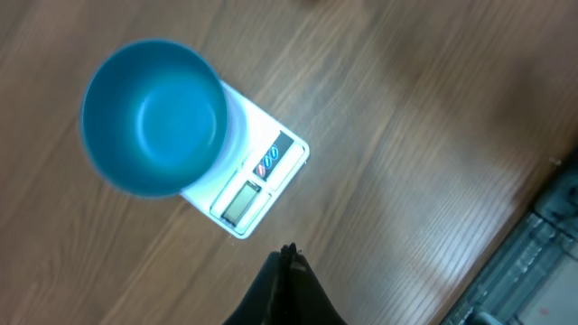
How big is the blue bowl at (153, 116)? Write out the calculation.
Physical span: about 16.4 cm
Opposite edges: (100, 172), (207, 64)
Apparent span = sqrt((207 - 100)^2 + (172 - 64)^2) = 152 px
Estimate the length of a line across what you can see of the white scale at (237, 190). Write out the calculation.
Physical span: about 15.2 cm
Opposite edges: (199, 209), (269, 116)
Apparent span = sqrt((269 - 199)^2 + (209 - 116)^2) = 116 px
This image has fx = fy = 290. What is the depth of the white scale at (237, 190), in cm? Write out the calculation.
Distance = focal length * physical span / apparent span = 290 * 15.2 / 116 = 38.0 cm
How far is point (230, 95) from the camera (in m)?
0.379
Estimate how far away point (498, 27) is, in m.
0.367
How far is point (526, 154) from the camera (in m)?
0.363
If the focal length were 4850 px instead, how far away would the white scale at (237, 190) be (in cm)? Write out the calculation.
Distance = focal length * physical span / apparent span = 4850 * 15.2 / 116 = 635.5 cm
